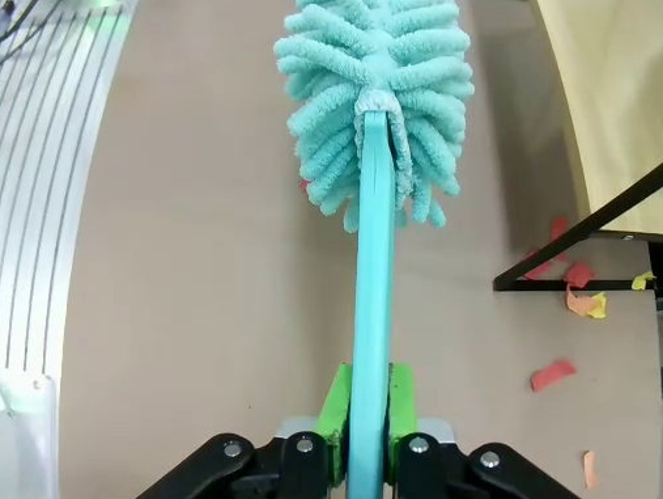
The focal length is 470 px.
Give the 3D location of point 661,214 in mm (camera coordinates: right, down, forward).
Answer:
(231, -25, 274)

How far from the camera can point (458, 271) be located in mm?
421

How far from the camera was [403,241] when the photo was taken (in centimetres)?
42.7

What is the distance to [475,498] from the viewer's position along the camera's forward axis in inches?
3.64

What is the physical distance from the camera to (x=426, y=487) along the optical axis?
0.293 ft

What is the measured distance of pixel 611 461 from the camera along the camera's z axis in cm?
37.6

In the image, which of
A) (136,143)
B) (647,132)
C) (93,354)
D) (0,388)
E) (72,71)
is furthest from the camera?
(72,71)

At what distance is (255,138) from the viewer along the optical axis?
44.8cm

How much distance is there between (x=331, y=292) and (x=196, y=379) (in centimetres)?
13.9

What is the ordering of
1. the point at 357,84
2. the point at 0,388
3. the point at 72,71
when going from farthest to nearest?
the point at 72,71 → the point at 0,388 → the point at 357,84

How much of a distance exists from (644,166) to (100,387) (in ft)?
1.556

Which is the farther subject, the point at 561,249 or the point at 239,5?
the point at 239,5

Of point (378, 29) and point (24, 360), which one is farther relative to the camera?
point (24, 360)

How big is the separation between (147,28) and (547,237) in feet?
1.639

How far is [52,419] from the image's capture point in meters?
0.480

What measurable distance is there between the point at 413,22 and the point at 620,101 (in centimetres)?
25.5

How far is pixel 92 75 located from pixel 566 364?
0.733m

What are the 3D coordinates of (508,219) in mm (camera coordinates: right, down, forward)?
(173, -30, 440)

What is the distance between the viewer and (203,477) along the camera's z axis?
91 millimetres

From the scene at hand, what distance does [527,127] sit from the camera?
474 millimetres

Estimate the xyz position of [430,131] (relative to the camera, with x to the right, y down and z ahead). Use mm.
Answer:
(31, -36, 141)

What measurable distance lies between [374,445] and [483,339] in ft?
1.042

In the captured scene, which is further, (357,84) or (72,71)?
(72,71)
